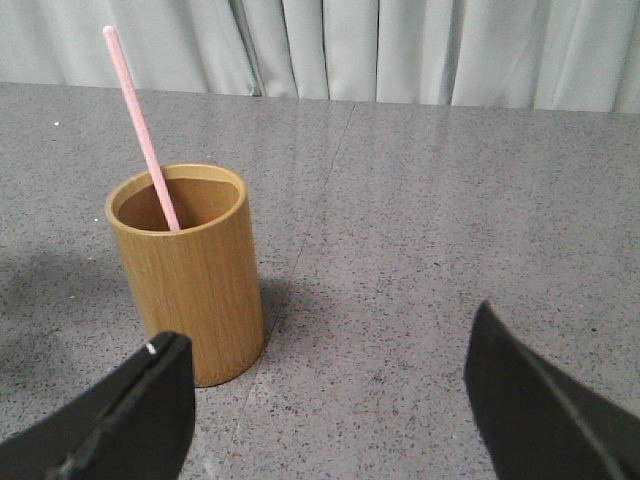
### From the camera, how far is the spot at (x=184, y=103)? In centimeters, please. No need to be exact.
I'd estimate 75 centimeters.

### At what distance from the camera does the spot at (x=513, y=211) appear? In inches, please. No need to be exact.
About 20 inches.

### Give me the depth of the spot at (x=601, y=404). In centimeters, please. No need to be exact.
Looks like 8 centimeters.

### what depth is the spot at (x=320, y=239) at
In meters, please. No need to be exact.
0.47 meters or so.

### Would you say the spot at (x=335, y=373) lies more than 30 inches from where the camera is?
No.

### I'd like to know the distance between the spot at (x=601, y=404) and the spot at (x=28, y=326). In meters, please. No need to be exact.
Looks like 0.41 meters.

